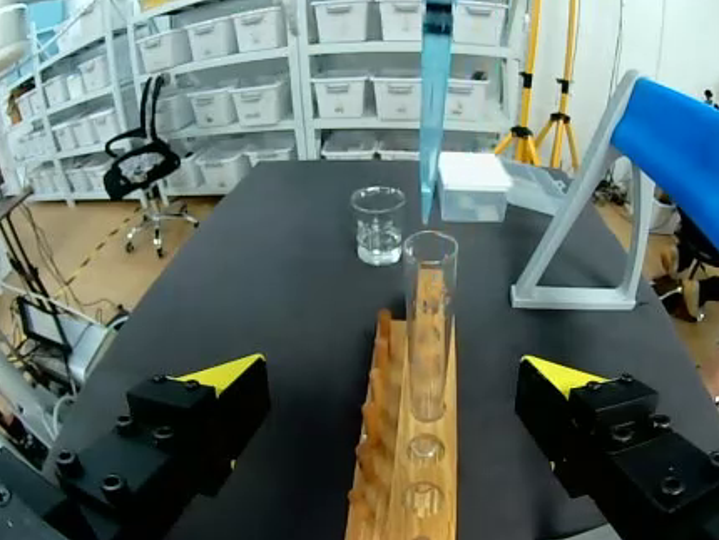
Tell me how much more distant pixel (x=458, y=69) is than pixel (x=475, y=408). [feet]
5.1 feet
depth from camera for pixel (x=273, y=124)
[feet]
5.9 feet
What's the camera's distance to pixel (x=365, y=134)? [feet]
6.8 feet
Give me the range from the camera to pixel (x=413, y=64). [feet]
6.0 feet
